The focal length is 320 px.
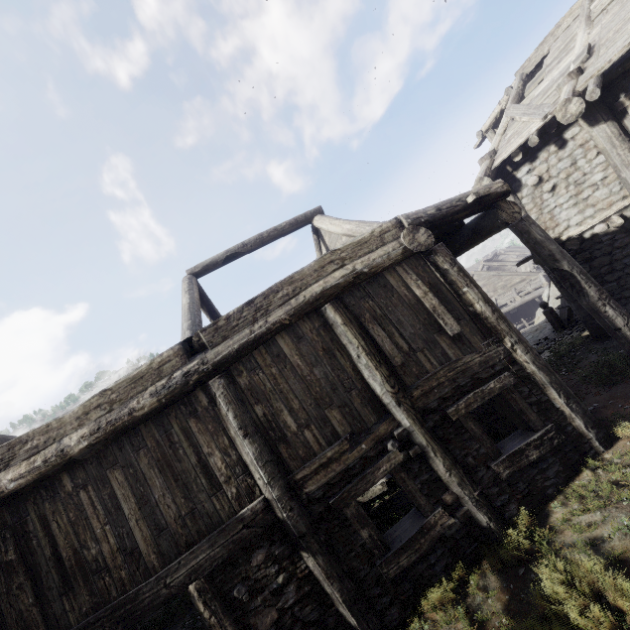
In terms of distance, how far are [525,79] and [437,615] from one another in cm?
1591

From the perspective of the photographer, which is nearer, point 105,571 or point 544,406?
point 105,571

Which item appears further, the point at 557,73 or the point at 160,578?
the point at 557,73

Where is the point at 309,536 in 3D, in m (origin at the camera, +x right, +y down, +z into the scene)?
(-0.09, 3.39, 4.87)

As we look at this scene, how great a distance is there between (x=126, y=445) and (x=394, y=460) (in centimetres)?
438

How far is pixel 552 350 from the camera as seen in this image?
412 inches

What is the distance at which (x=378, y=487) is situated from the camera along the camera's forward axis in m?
8.25

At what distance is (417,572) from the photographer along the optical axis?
496cm

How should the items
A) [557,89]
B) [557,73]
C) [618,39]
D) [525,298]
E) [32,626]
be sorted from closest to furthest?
[32,626]
[618,39]
[557,89]
[557,73]
[525,298]

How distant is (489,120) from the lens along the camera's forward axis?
13.7 meters

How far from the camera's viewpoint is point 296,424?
533cm

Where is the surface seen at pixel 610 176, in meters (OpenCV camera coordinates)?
(7.19, -3.38, 7.71)

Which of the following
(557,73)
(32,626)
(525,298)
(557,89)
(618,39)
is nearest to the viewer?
(32,626)

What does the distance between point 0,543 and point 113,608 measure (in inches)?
76.1

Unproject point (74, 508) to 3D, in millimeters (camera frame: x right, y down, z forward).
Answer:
(-3715, 2992, 4920)

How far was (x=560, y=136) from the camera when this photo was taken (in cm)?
820

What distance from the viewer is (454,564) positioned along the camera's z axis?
16.4 ft

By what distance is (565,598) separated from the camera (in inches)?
147

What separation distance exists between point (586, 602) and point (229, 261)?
10.7 metres

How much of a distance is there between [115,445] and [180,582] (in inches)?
89.1

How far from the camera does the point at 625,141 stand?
723cm

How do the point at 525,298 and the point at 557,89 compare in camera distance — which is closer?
the point at 557,89

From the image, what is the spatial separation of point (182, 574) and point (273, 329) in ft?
12.9
